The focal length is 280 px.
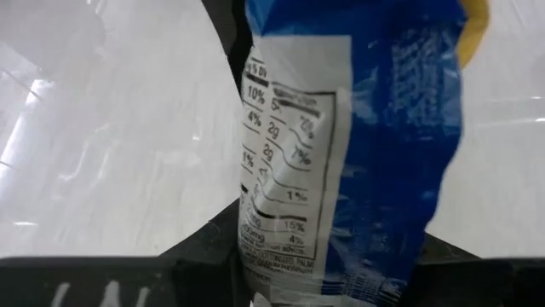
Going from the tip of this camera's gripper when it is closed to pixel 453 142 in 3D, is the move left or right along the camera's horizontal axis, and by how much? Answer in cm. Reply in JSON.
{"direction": "right", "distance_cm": 2.2}

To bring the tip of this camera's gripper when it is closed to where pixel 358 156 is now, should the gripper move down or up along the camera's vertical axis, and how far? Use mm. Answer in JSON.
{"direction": "up", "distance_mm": 19}

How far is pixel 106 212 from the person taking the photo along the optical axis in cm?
19.6

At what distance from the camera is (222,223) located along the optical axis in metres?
0.075

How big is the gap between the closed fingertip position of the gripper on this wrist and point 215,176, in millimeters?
102

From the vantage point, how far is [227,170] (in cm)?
19.8

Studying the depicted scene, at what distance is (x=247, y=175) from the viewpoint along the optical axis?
6.4cm

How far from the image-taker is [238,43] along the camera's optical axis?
8.4cm

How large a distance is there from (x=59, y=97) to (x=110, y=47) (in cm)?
6.6

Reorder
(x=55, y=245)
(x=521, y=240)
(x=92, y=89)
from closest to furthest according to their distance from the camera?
(x=521, y=240), (x=55, y=245), (x=92, y=89)

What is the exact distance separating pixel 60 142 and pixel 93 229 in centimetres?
8.7

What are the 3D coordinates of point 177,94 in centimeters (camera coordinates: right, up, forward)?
(-8.2, 5.2, 23.2)

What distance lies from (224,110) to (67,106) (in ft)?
0.477

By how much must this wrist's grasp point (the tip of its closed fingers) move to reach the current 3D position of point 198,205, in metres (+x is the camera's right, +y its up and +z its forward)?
(-0.062, -0.015, 0.080)

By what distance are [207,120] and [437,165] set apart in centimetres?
18.8

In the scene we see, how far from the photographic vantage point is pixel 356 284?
6.6 cm

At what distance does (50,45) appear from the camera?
277mm

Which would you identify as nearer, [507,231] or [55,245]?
[507,231]

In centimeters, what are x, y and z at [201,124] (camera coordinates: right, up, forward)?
(-5.8, 2.4, 21.6)

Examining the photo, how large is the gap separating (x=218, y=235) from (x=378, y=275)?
0.039 meters

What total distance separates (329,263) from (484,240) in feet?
0.483

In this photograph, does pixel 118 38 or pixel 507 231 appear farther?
pixel 118 38

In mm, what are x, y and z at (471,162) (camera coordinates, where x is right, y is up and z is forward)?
(128, -4, 178)

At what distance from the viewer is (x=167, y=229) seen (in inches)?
7.31

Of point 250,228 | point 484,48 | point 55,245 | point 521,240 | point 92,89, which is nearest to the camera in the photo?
point 250,228

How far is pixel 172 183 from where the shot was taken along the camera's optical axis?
0.652 ft

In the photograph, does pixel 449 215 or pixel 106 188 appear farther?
pixel 106 188
